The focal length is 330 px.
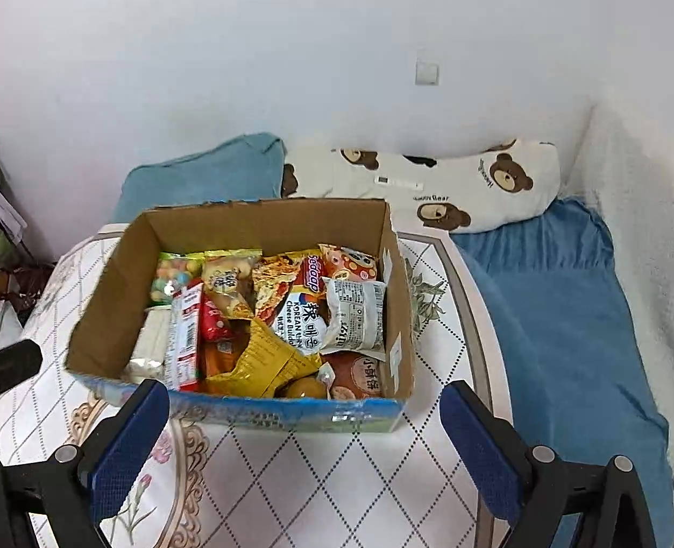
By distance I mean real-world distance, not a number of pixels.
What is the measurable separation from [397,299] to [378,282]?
0.061 m

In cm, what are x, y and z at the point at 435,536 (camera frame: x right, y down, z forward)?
(10.8, 26.1, 24.9)

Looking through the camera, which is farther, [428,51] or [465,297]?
[428,51]

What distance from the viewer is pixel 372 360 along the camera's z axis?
0.357 meters

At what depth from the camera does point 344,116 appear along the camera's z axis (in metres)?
1.077

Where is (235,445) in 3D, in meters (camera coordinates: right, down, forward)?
(-0.104, 0.181, 0.308)

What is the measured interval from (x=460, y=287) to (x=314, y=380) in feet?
0.811

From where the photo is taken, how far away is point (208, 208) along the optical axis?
398 millimetres

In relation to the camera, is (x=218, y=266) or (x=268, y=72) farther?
(x=268, y=72)

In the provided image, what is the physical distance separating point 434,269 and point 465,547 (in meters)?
0.369

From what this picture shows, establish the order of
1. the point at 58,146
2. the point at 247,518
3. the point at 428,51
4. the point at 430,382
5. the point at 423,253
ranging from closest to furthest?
the point at 247,518
the point at 430,382
the point at 423,253
the point at 428,51
the point at 58,146

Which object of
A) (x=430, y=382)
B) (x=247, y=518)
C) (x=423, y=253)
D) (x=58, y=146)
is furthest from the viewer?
(x=58, y=146)

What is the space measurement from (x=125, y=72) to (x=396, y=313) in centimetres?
126.4

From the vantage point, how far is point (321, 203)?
399 mm

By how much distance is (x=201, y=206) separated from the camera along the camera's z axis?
1.297 ft

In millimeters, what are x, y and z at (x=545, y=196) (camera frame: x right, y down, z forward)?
(735, -274, 983)

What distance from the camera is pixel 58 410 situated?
12.04 inches

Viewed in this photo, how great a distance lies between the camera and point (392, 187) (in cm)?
108.2

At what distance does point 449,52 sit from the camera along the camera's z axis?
0.869m

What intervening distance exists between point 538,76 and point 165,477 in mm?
1419

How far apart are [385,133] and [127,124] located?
1.007 m

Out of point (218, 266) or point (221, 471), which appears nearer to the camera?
point (221, 471)

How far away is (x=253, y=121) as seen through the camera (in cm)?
108.9
